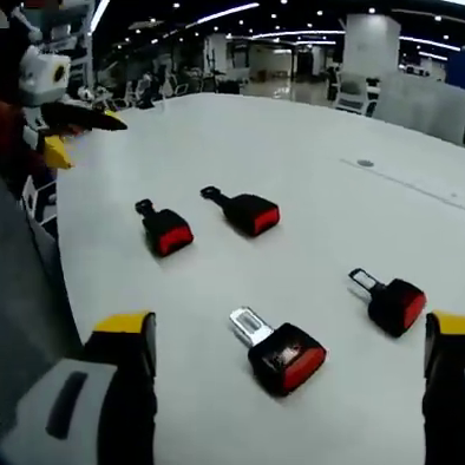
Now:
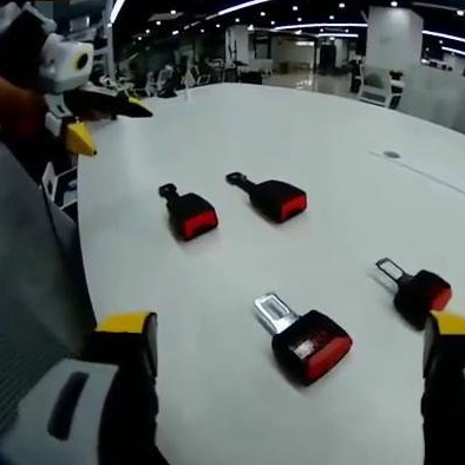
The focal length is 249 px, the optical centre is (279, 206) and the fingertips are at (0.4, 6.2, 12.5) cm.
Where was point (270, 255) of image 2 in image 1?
[244, 269]
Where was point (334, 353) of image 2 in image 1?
[309, 364]
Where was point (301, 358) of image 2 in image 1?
[276, 369]
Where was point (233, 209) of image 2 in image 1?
[207, 224]
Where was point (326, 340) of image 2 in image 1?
[300, 351]
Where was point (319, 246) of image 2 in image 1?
[292, 258]
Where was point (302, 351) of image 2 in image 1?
[277, 362]
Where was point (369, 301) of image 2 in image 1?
[344, 311]
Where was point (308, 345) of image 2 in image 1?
[283, 356]
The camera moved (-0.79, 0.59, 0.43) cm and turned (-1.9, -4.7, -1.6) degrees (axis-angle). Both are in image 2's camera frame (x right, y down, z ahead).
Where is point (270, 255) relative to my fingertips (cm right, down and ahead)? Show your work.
In image 1: (244, 269)
Lens distortion: small
Corrected for the turn = (244, 269) rotated by (1.9, 4.7, 1.6) degrees = (263, 259)
Shift in x = 263 − 270 = -7 px, too small to triangulate
Depth ≈ 26.5 cm
Right of the camera = (x − centre x) × depth / focal length = (270 − 279) × 26.5 / 249 = -1.0 cm
Down from the camera = (y − centre y) × depth / focal length = (255 − 206) × 26.5 / 249 = 5.2 cm
From the fingertips = (right, down, depth) − fingertips = (-1.0, 5.2, 26.5) − (0.4, 6.2, 12.5) = (-1.4, -1.0, 14.0) cm
Between the fingers? no
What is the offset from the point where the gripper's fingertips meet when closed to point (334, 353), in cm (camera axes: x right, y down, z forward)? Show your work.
In image 1: (309, 364)
Lens distortion: too large to triangulate
Depth ≈ 15.1 cm
Right of the camera ≈ 3.9 cm
Down from the camera ≈ 10.4 cm
From the fingertips = (right, down, depth) − fingertips = (3.9, 10.4, 15.1) − (0.4, 6.2, 12.5) = (3.5, 4.2, 2.6) cm
Between the fingers? no
